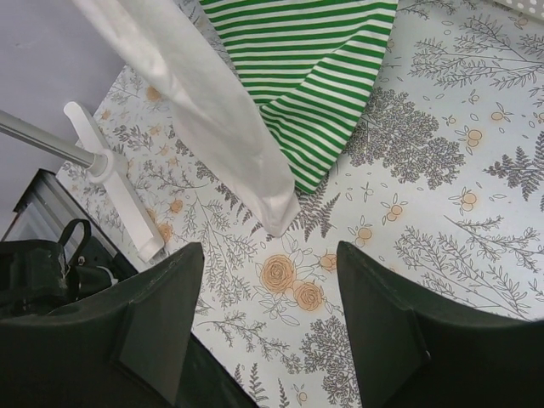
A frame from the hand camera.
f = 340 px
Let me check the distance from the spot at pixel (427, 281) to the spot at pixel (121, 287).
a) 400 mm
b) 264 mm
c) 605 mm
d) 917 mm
b
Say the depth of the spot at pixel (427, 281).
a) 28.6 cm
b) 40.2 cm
a
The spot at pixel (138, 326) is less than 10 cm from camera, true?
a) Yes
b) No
a
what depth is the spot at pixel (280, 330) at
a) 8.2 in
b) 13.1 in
b
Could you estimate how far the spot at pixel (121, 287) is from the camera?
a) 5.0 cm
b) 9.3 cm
b
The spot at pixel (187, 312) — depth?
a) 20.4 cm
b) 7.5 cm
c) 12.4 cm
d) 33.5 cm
c
